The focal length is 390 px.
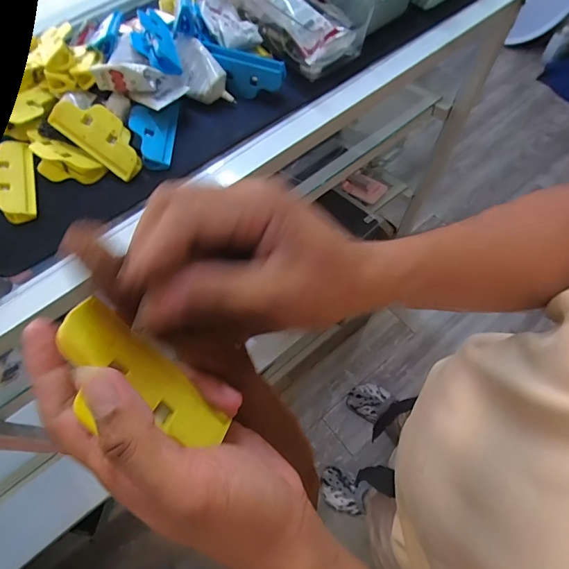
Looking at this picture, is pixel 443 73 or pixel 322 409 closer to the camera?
pixel 443 73

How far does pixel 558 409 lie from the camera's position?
0.198 m

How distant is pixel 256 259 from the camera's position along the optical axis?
0.185 meters

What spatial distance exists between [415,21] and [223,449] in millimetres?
570

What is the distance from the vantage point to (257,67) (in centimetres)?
41.7

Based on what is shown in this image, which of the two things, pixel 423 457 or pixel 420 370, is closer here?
pixel 423 457

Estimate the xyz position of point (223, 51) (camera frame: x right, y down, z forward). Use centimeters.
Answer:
(-6.6, -25.2, 41.9)

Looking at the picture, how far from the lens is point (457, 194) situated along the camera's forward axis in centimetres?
165.5

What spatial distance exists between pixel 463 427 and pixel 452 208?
5.004 feet

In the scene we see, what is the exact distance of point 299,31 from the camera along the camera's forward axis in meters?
0.417

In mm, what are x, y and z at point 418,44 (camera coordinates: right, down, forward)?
(169, -304, 490)

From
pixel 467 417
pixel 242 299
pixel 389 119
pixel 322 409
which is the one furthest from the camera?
pixel 322 409

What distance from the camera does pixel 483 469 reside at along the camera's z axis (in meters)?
0.237

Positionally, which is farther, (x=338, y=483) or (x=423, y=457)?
(x=338, y=483)

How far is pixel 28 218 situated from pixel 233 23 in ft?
1.009

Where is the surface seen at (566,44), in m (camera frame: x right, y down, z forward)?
(1.389, -1.181, 1.905)

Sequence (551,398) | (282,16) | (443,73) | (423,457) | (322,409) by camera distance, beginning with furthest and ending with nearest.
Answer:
(322,409) → (443,73) → (282,16) → (423,457) → (551,398)

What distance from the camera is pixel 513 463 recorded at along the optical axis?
0.214m

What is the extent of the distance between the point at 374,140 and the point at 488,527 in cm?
79.6

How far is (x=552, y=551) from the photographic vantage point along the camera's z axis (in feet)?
0.546

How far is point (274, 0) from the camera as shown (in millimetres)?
422

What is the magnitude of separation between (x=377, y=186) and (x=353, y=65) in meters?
0.494

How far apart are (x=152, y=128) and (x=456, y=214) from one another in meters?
1.519
